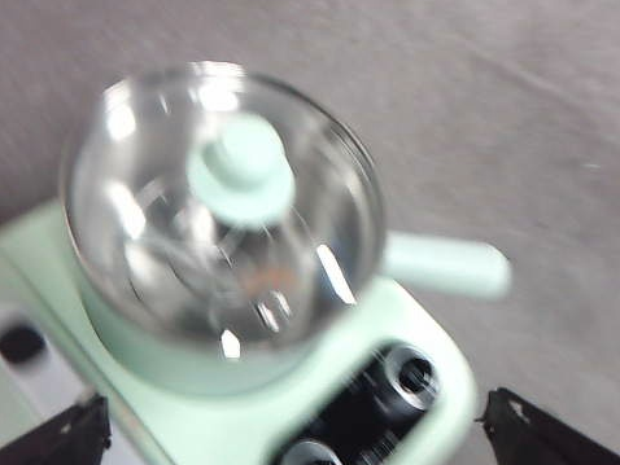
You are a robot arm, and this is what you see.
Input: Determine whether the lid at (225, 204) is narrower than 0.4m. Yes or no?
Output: Yes.
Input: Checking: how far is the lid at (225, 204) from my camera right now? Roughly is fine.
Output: 0.26m.
